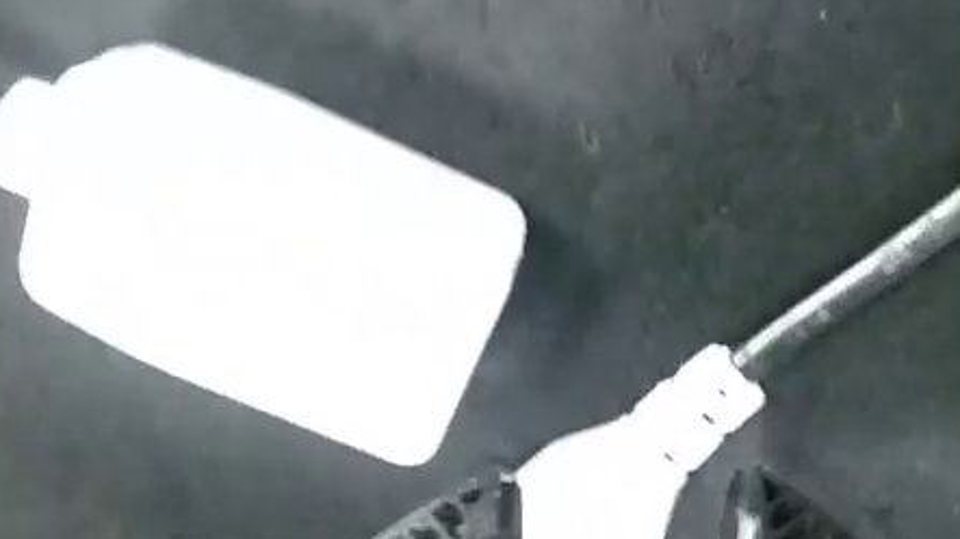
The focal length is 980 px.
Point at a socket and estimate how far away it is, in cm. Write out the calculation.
Location: (267, 245)
Endpoints: (135, 359), (261, 83)
Apparent span = √((261 - 135)² + (359 - 83)²) = 303 px
True span ≈ 3.4 cm
Depth = focal length × true span / apparent span = 980 × 3.4 / 303 = 11.0 cm
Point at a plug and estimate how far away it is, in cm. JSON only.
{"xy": [599, 498], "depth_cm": 12.6}
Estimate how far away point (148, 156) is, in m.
0.10
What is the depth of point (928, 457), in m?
0.13
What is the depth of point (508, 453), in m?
0.14
